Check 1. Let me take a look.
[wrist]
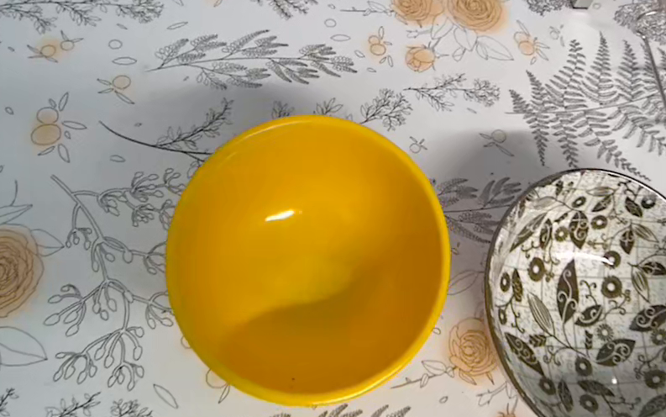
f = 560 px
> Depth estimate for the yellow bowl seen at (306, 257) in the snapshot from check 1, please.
0.276m.
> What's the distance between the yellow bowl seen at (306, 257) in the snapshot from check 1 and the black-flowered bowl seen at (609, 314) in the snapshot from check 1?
0.157m.
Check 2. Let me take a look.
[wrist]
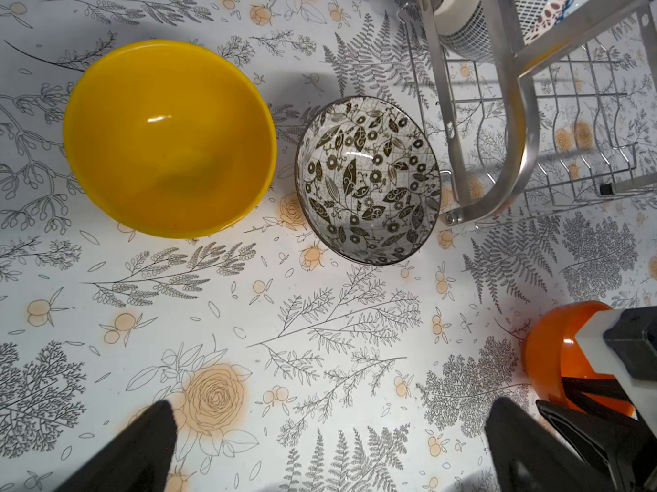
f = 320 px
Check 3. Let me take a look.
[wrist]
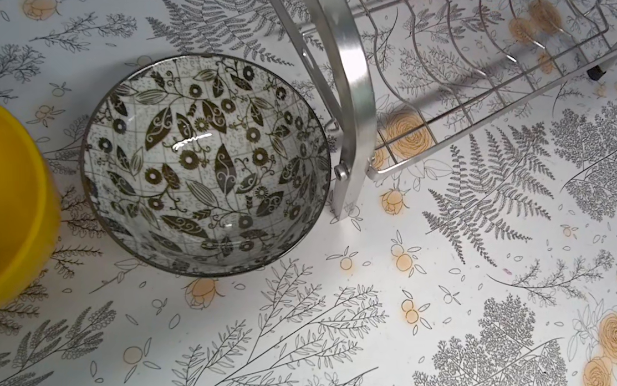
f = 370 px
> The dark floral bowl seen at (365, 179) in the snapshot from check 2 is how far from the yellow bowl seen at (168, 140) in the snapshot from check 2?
0.157m.
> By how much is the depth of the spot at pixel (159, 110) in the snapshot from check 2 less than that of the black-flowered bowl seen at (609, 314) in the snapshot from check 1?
0.067m.
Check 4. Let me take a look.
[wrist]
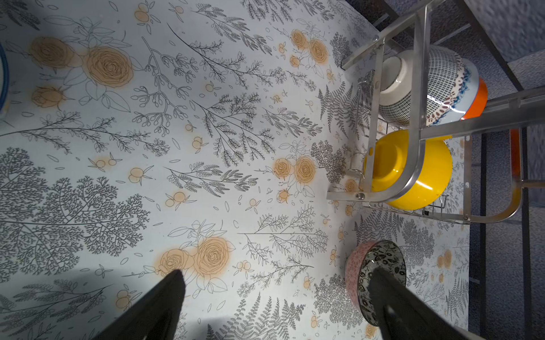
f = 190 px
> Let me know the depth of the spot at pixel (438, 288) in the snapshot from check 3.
0.259m.
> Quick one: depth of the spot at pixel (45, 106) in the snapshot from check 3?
0.281m.
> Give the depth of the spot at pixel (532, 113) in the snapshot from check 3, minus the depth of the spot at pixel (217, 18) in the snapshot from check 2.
0.067m.
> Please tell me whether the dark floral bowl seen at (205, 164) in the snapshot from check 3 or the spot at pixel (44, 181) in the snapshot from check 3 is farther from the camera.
The dark floral bowl seen at (205, 164) in the snapshot from check 3.
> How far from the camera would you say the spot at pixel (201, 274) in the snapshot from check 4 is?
0.226m.
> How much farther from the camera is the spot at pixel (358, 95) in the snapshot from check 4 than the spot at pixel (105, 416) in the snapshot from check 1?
0.109m.
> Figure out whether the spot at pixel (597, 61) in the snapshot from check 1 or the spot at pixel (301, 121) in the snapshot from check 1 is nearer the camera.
The spot at pixel (301, 121) in the snapshot from check 1.
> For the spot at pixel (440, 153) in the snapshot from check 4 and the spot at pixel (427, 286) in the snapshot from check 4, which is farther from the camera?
The spot at pixel (427, 286) in the snapshot from check 4.
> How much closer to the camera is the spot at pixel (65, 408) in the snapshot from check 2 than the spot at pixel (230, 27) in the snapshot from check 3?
0.116m.
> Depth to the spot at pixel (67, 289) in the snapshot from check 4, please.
0.173m.
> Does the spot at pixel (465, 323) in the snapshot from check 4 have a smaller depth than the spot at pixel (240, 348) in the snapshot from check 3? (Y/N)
N.
